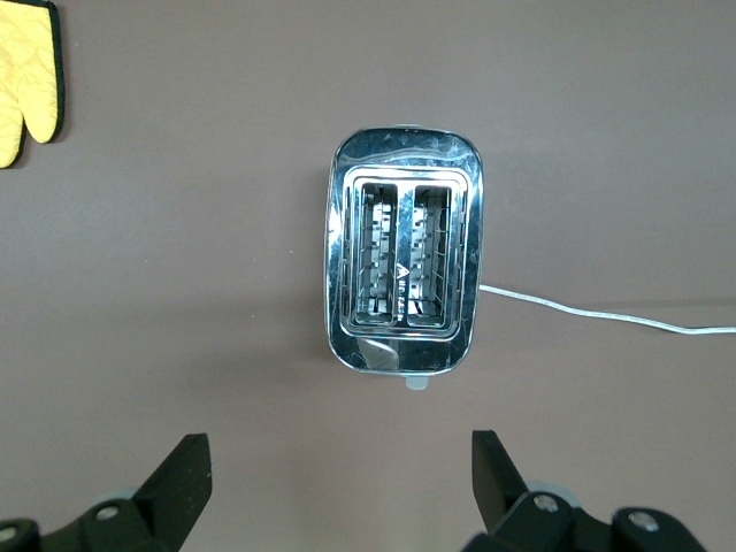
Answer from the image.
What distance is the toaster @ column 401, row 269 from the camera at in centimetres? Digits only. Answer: 44
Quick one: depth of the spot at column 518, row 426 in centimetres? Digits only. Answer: 64
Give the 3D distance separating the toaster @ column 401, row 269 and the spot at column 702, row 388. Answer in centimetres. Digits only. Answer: 50
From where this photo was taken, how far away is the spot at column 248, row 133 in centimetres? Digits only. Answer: 61
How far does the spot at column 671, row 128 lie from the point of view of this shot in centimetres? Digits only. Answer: 59
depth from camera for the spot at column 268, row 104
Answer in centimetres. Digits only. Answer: 60
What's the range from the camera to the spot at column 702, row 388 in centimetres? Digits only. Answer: 62
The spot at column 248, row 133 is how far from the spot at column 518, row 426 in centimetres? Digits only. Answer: 56
